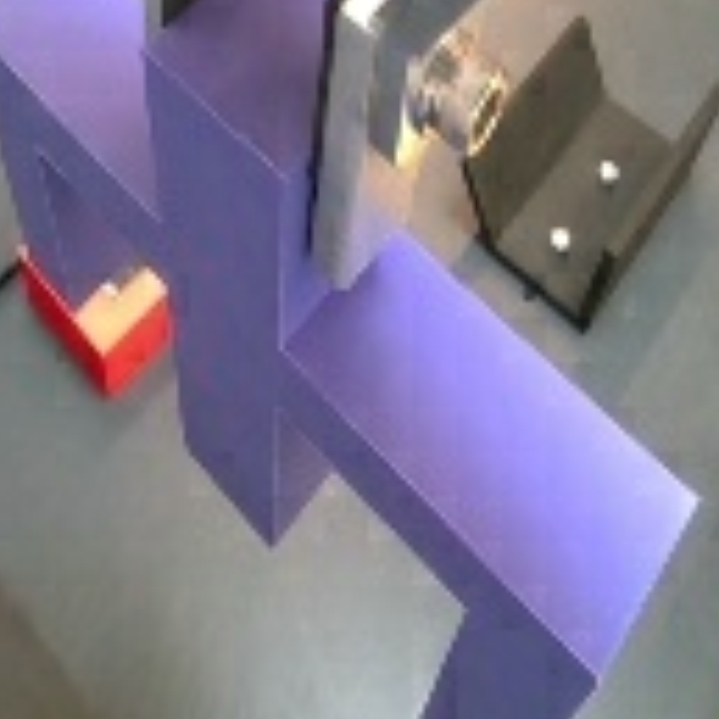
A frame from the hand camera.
Need depth of the surface at <688, 342> from the camera. Answer in inches. -> 18.9in
Can you measure the surface at <688, 342> to the surface at <320, 509>? Answer in inches. -> 8.1in
does the surface at <576, 320> exceed 14in in distance from the camera
Reply YES or NO. -> YES
Find the distance between the surface at <130, 69> and the camera. Answer in inches. -> 7.7in
quick check: the surface at <320, 509> or the surface at <25, 209> closer to cam? -> The surface at <25, 209>
How far off is the surface at <130, 69> from the surface at <25, 209>? Answer in inches. -> 2.5in
Depth of the surface at <64, 638> minus depth of the surface at <604, 504>? Answer in inches. -> 8.1in
Tell me the distance between the surface at <576, 320> and the surface at <604, 504>. Answer in inches. -> 12.6in
